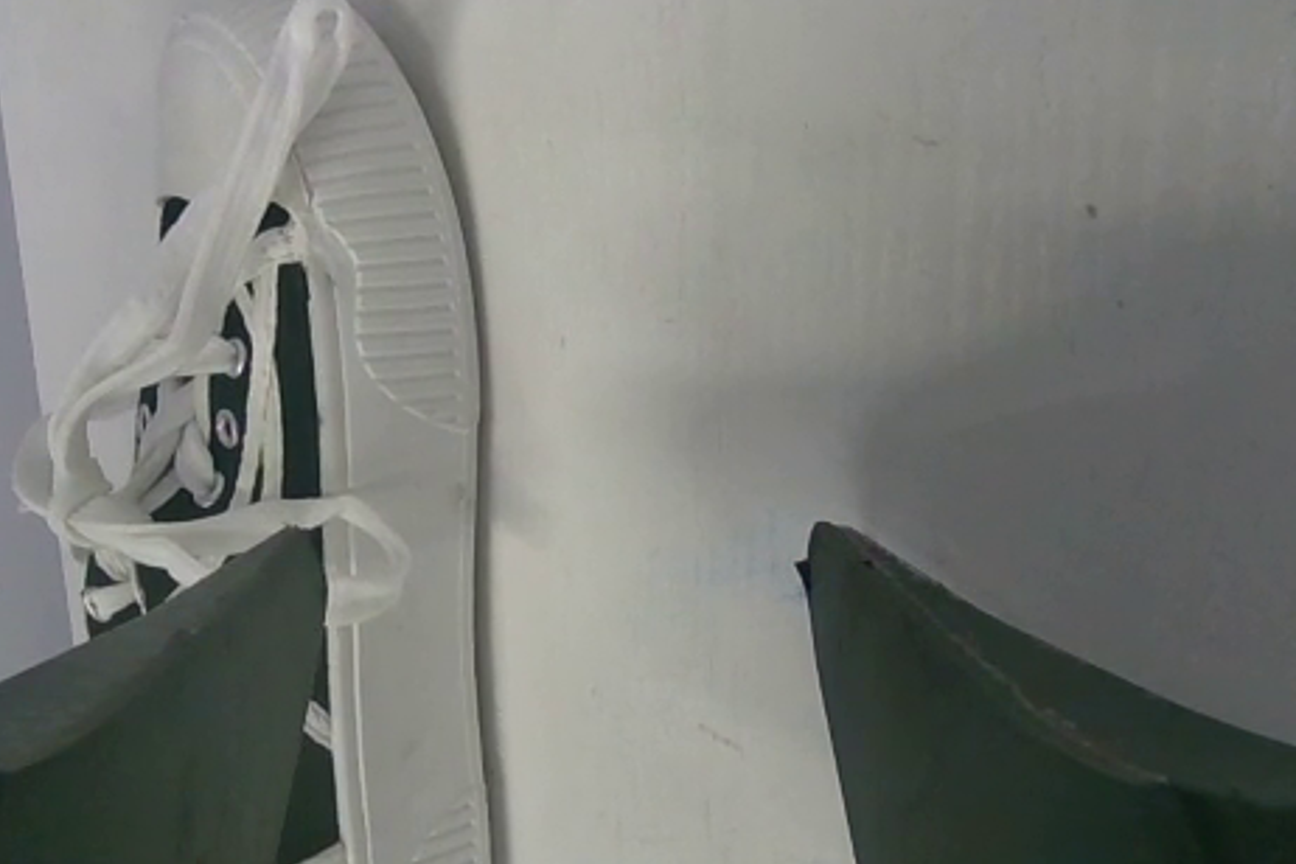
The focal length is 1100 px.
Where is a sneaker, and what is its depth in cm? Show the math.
Position in the image: (295, 360)
Edges: (47, 516), (473, 506)
Size in the image = √((473 - 47)² + (516 - 506)²) = 426 px
True size ≈ 9.1 cm
Depth = focal length · true size / size in the image = 1100 · 9.1 / 426 = 23.5 cm
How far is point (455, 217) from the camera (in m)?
0.22
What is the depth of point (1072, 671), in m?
0.09
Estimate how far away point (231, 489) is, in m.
0.23
